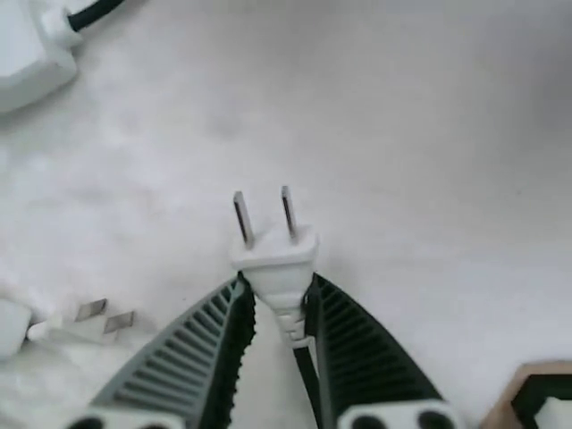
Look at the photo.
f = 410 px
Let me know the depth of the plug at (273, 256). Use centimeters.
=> 11.6 centimeters
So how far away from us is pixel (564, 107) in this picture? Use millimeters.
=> 111 millimeters
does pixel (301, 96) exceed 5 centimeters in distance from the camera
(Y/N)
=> Y
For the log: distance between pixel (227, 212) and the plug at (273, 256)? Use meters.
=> 0.031 meters
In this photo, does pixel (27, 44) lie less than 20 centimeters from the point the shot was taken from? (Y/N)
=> Y
